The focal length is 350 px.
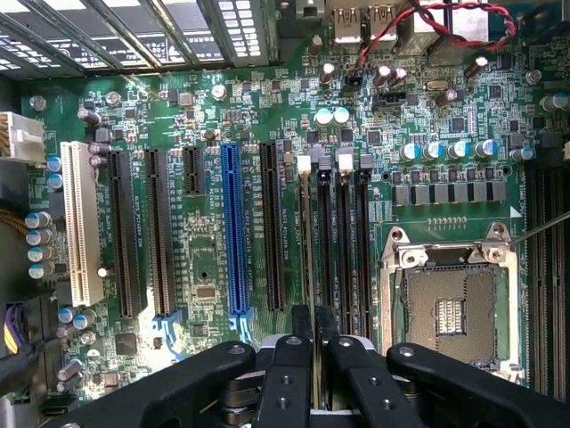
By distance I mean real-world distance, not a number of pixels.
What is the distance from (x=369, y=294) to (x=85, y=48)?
189 mm

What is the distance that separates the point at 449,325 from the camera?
0.638ft

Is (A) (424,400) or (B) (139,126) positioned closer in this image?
(A) (424,400)

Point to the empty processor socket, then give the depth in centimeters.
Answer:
(446, 313), 19.4 centimeters

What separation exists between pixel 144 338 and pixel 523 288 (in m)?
0.217

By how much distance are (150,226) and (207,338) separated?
0.071 metres

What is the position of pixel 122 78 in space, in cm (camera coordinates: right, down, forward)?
(-8.9, -7.7, 19.2)

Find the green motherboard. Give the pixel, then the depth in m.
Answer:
(206, 259), 0.197 m

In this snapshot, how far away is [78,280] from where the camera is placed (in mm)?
182

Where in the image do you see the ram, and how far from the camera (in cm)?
(306, 259), 19.3 cm

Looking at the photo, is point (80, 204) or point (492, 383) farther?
point (80, 204)

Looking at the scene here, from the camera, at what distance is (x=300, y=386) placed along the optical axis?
83 mm

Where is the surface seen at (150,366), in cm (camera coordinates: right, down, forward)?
(-7.7, 8.6, 20.0)

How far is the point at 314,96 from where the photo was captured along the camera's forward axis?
19.2 cm

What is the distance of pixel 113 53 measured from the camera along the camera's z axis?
6.82 inches

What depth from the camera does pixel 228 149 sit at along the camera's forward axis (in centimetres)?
18.4

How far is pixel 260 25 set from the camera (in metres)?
0.147

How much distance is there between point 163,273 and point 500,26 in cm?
22.3

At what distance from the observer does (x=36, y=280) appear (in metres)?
0.196
